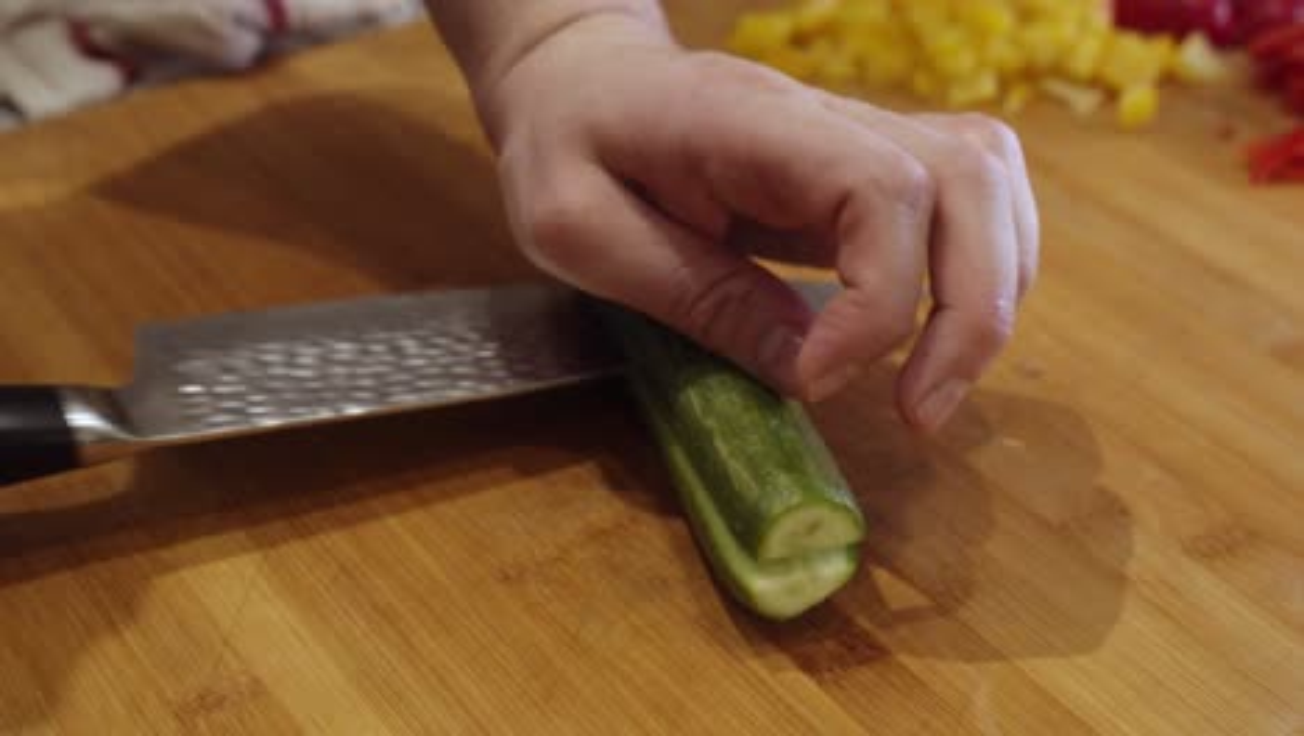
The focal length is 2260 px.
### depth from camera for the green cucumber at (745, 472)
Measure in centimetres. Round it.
52 cm

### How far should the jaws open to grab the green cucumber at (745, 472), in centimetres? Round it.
4 cm

